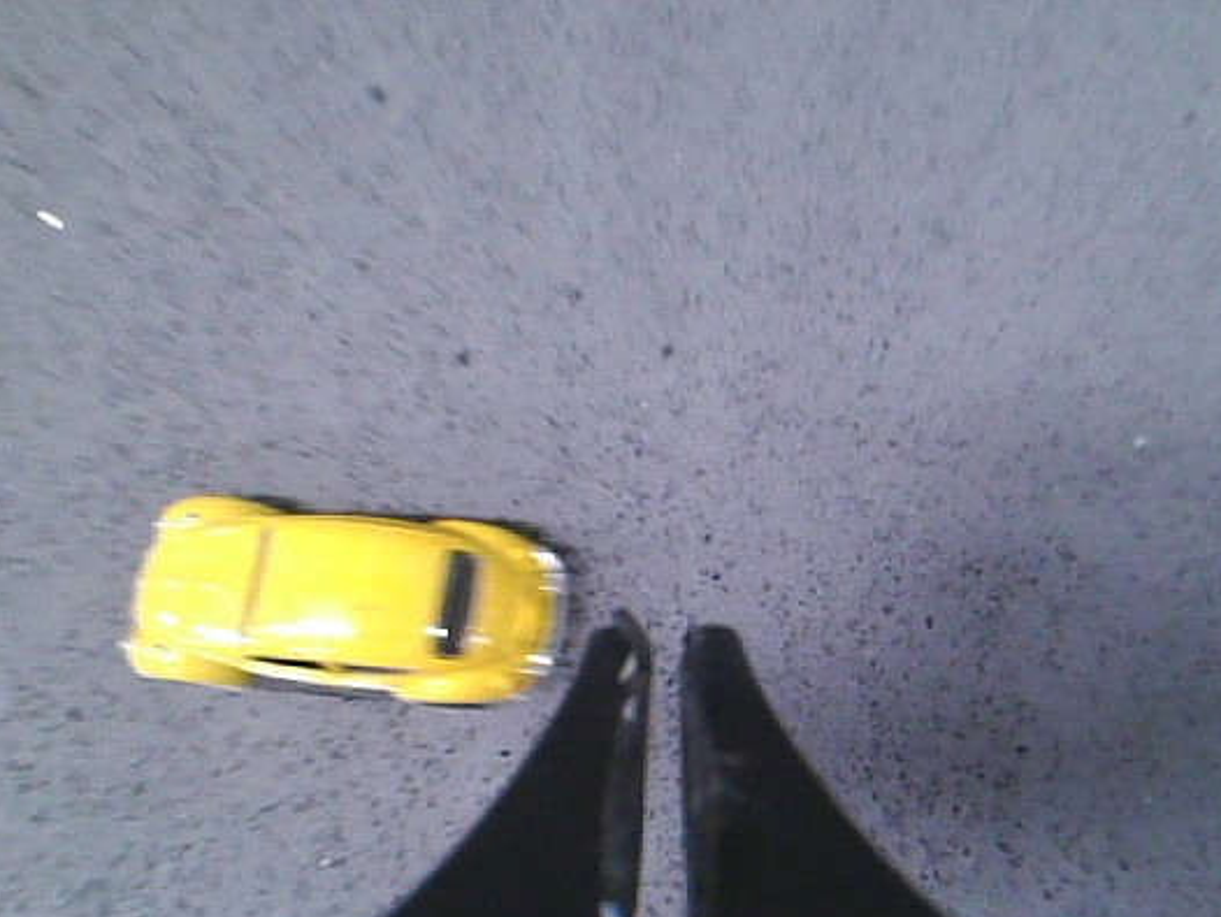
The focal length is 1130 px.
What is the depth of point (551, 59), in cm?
36.4
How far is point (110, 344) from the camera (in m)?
0.334
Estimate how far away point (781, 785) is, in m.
0.084
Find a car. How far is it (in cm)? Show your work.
Location: (435, 609)
Edge pixels: (134, 583), (562, 624)
Apparent size = √((562 - 134)² + (624 - 583)²) = 430 px
True size ≈ 10.8 cm
Depth = focal length · true size / apparent size = 1130 · 10.8 / 430 = 28.4 cm
